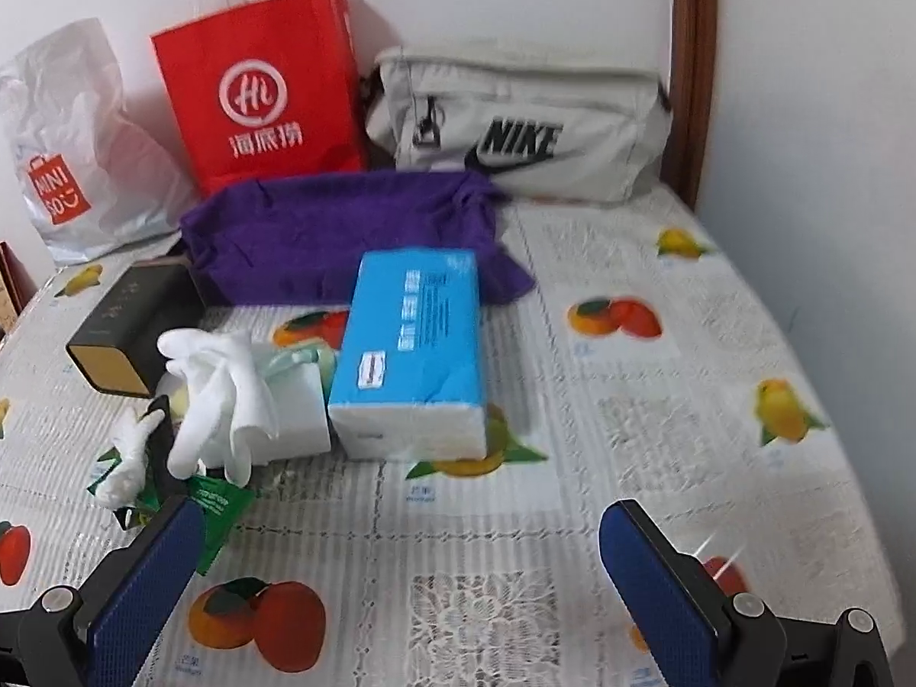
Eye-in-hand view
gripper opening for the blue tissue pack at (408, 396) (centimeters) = 8.4
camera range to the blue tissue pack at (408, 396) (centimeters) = 25.9
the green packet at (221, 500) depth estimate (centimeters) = 24.2
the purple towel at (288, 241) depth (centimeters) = 49.5
